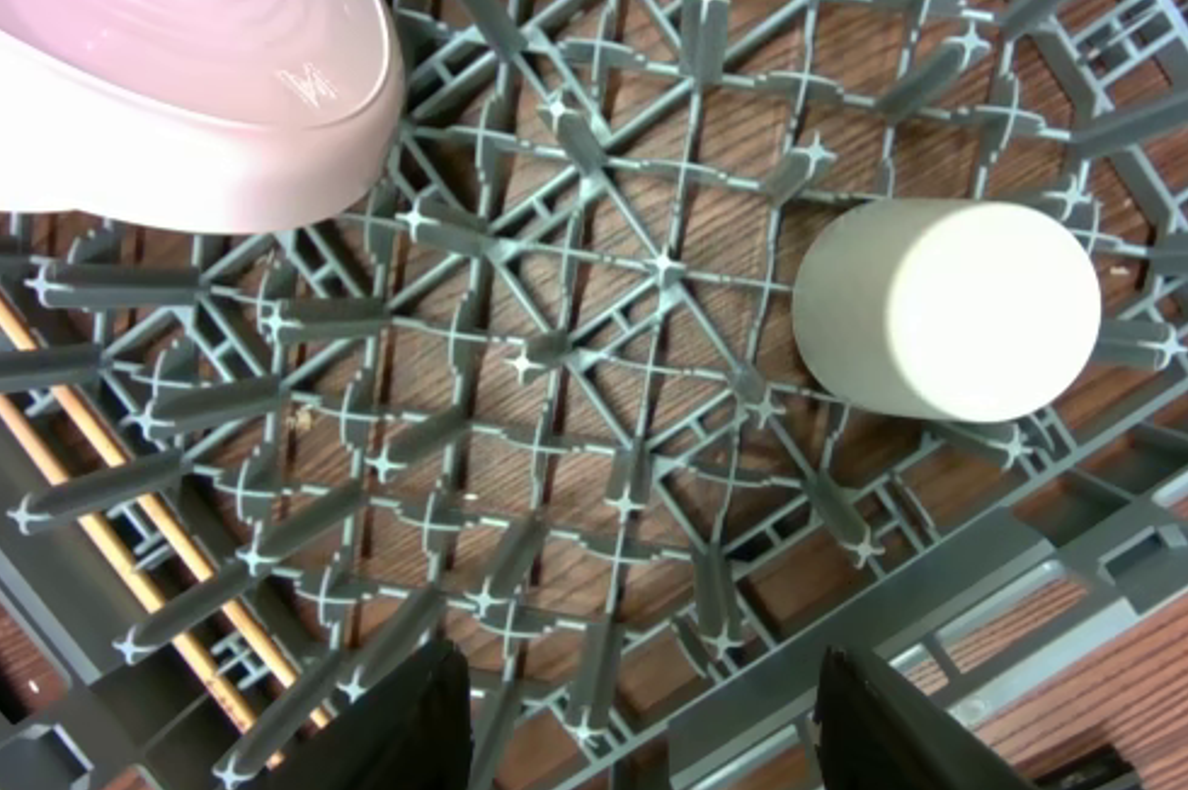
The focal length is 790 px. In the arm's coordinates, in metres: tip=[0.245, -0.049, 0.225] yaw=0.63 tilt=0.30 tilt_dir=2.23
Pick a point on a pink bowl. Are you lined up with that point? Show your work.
Pink bowl: pixel (163, 86)
Going straight down, the gripper lands at: (650, 409)
Error right in the image ≈ -0.108 m
Error up in the image ≈ 0.093 m
Image right, in the arm's axes = (cos(yaw), sin(yaw)) = (cos(0.63), sin(0.63)) = (0.808, 0.589)
Image up, in the arm's axes = (-sin(yaw), cos(yaw)) = (-0.589, 0.808)
Move = error right × image right + error up × image up = -0.108 × (0.808, 0.589) + 0.093 × (-0.589, 0.808) = (-0.142, 0.012) m
New position = tip + move = (0.245, -0.049) + (-0.142, 0.012) = (0.103, -0.037) m
Distance to move = √((-0.142)² + 0.012²) = 0.143 m
Lined up (within 0.02 m)? 0.143 ≥ 0.02, so no
